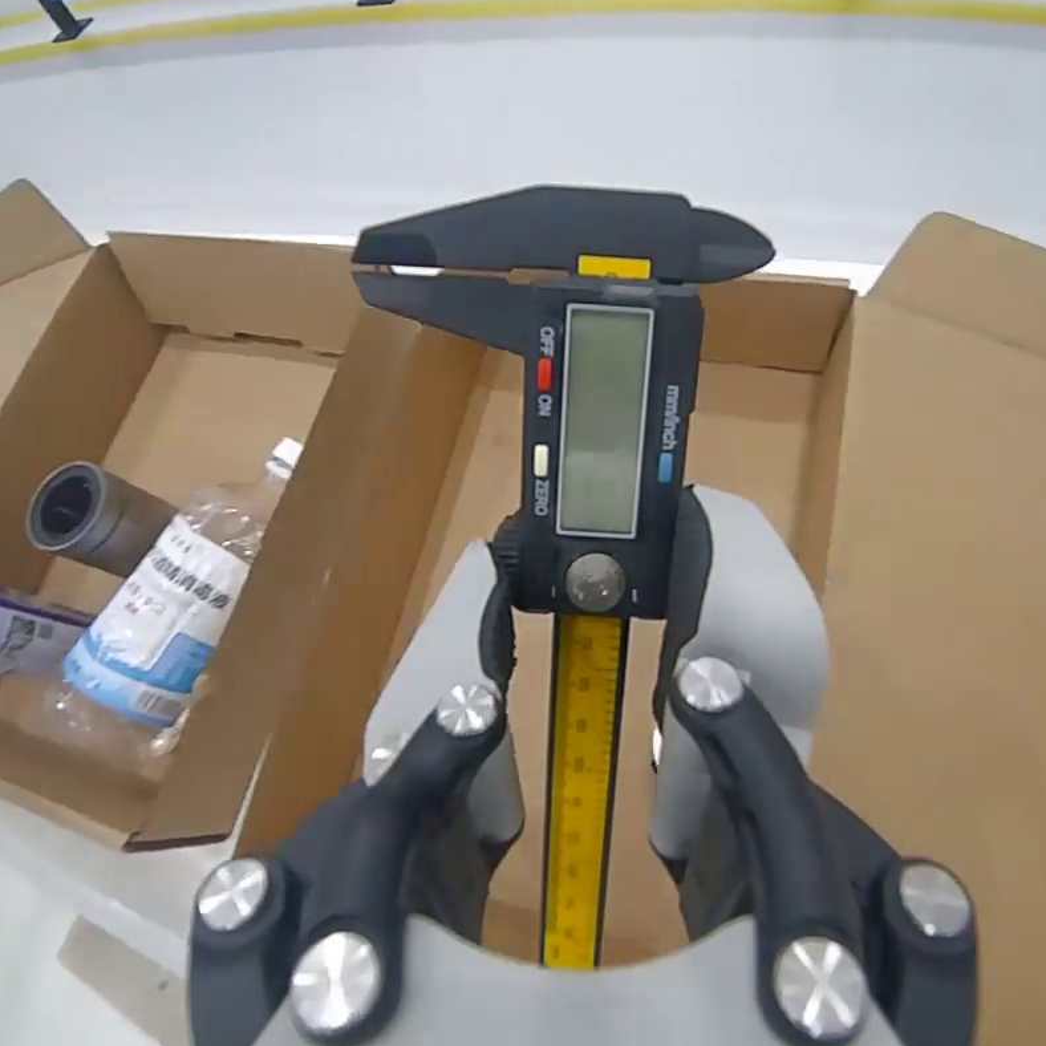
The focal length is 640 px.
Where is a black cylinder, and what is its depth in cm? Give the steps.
Location: (89, 513)
Edges: (75, 559), (118, 477)
Size in the image = √((118 − 75)² + (559 − 477)²) = 93 px
Physical size ≈ 4.8 cm
Depth = focal length × physical size ÷ size in the image = 640 × 4.8 ÷ 93 = 33.0 cm
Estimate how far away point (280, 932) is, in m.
0.066
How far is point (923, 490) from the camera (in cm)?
26.7
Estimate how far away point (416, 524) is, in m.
0.351
